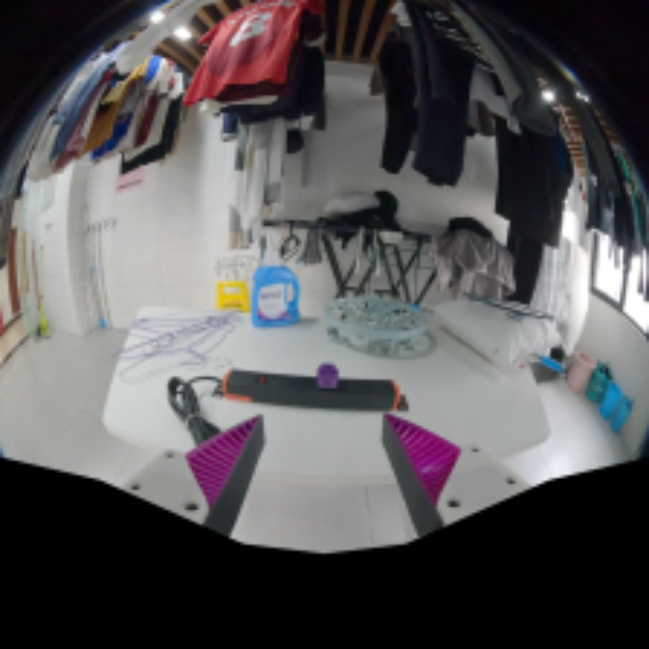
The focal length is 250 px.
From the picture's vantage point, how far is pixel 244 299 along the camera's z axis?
1647 millimetres

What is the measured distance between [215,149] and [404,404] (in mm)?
2012

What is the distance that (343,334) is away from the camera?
0.71 metres

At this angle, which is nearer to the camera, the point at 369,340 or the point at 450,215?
the point at 369,340

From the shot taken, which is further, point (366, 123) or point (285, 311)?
point (366, 123)

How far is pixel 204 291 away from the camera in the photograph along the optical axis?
74.50 inches

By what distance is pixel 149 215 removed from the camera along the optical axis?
1.59 metres

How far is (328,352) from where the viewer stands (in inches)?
26.04

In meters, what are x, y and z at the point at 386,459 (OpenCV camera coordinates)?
(0.095, 0.209, 0.343)

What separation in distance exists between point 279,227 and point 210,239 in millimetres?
810

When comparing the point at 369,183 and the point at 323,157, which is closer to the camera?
the point at 323,157

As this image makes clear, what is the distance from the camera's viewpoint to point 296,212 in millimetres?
1652

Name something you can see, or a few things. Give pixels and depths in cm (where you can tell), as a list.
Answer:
- black power strip [302,389]: 43.6 cm
- white table [493,421]: 40.5 cm
- wire basket [380,325]
- blue detergent bottle [279,294]: 74.9 cm
- small purple charger [328,375]: 42.2 cm

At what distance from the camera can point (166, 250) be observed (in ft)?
5.69

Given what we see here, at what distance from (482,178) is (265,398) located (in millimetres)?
2218

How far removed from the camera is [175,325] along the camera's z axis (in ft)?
2.35

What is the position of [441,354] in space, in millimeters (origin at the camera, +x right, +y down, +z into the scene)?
(339, 91, 678)

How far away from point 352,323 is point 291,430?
43.8 cm
